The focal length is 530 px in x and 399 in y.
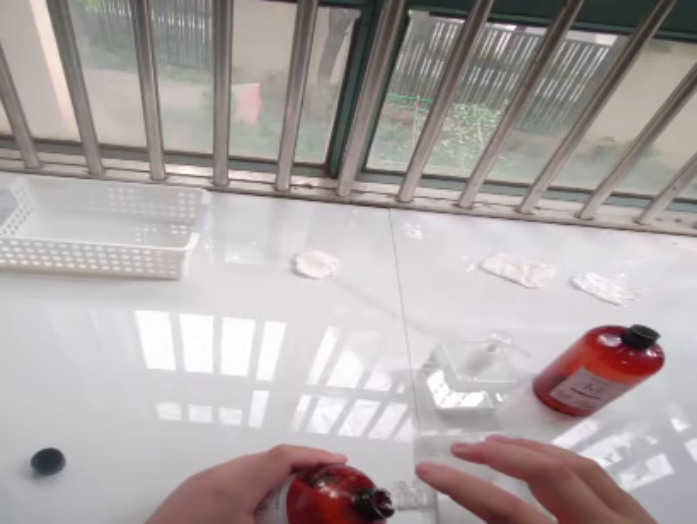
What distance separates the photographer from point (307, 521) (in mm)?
324

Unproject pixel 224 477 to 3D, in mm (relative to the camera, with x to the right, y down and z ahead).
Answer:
(-83, 190, 332)

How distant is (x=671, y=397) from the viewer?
1.076m

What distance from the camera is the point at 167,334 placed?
122.2 centimetres

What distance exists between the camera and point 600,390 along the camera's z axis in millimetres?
522

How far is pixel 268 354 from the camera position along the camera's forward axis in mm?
1328

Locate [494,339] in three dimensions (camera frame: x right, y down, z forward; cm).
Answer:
(13.2, 9.7, 50.3)

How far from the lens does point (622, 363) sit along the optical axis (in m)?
0.509

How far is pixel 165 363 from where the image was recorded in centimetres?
132.0

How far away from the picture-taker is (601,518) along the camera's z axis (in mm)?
258

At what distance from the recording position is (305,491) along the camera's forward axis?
330 millimetres

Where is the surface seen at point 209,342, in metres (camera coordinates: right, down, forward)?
(-0.337, 0.255, 1.219)
